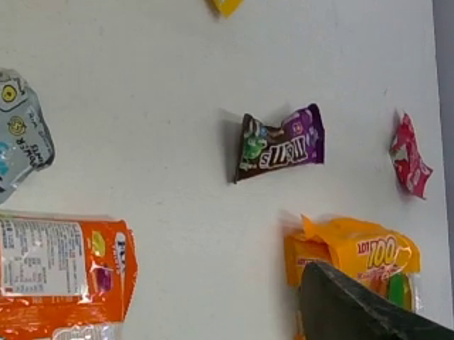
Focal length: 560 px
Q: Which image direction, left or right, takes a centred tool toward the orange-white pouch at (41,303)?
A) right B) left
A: B)
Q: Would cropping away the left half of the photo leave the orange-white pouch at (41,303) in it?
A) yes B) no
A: B)
